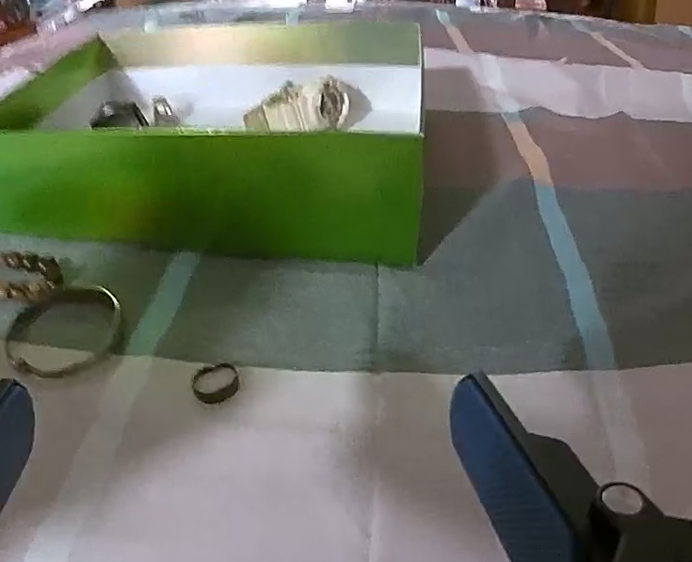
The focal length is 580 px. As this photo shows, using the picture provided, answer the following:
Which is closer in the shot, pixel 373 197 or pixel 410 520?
pixel 410 520

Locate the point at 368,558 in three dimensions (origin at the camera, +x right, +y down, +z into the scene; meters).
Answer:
(0.011, 0.093, 0.178)

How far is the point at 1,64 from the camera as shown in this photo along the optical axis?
62.2 cm

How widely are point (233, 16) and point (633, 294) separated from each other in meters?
0.63

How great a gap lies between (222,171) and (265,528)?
16.5 cm

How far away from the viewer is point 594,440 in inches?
8.34

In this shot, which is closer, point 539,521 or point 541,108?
point 539,521

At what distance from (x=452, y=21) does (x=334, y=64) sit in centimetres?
32.9

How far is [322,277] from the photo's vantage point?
0.29 m

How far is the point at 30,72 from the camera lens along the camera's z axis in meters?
0.59

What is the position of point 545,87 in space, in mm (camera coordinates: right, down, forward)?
(179, -162, 464)

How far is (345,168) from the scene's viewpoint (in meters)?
0.26

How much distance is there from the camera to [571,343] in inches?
9.96

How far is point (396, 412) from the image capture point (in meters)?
0.23

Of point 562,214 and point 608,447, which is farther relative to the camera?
point 562,214

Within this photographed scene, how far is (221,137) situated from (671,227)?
0.27 metres

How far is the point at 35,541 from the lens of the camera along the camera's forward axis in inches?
6.80
